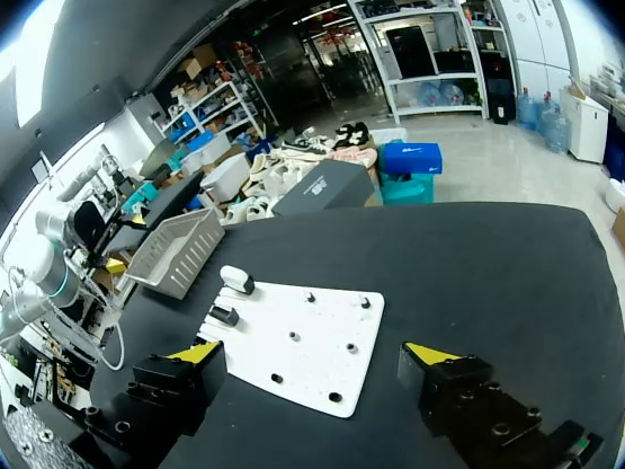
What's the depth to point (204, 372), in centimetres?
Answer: Around 7.1 cm.
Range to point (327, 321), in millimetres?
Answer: Close to 288 mm.
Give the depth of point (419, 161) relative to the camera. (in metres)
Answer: Estimated at 1.140 m.
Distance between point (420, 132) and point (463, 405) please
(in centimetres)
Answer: Looks like 277.6 cm.
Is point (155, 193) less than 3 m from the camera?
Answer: yes
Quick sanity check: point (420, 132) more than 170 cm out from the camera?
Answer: yes
